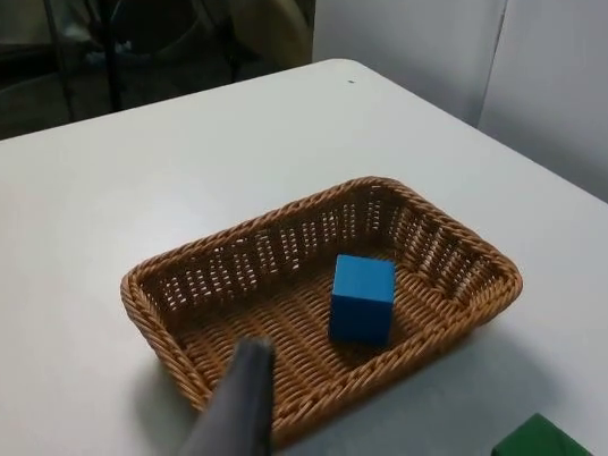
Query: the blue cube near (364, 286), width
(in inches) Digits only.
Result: 1.9
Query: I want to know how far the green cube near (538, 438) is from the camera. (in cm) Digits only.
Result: 46.7
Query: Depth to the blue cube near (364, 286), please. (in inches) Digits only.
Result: 22.2
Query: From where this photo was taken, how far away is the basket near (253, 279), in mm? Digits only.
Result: 636
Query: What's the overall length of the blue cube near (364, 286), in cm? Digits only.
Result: 7.0
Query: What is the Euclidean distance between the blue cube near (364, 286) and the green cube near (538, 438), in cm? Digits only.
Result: 16.6
